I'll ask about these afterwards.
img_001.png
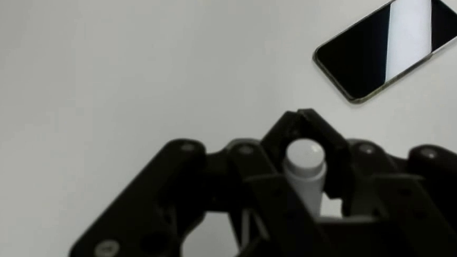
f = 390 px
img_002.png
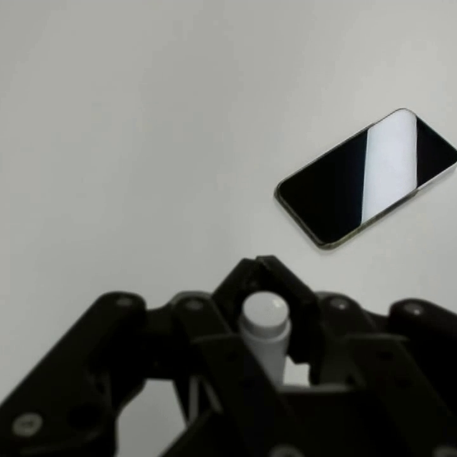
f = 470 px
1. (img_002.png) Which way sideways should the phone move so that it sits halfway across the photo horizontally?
left
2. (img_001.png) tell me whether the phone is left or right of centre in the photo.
right
